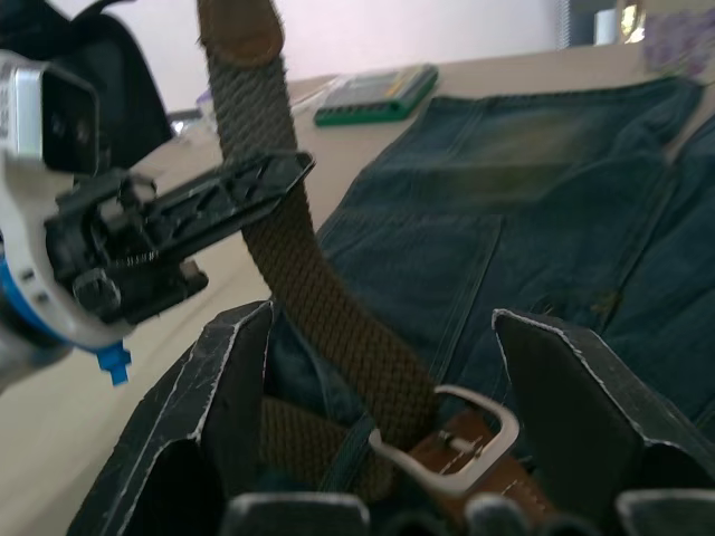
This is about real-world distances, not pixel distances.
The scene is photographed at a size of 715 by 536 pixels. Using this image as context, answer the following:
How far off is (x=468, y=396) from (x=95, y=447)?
26.6 centimetres

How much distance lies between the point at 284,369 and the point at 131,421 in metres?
0.217

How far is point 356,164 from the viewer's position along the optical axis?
19.22 inches

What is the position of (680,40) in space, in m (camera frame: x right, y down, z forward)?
(0.278, -0.198, 0.375)

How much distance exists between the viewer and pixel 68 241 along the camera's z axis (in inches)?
6.30

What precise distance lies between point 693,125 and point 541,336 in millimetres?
363

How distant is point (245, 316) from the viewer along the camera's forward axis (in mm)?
87

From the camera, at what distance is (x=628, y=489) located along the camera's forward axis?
0.203ft

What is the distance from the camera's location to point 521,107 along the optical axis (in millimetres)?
457

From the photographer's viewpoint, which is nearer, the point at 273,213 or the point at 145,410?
the point at 145,410

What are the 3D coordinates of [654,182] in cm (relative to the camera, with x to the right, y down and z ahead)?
(19.5, -5.7, 28.7)

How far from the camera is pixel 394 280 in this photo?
318mm

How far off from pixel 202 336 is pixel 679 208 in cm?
30.1

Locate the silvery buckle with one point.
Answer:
(505, 417)

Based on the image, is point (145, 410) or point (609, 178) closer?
point (145, 410)

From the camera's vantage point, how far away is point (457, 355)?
252 millimetres

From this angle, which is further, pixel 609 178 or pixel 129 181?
pixel 609 178

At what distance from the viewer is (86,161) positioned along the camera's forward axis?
0.588ft
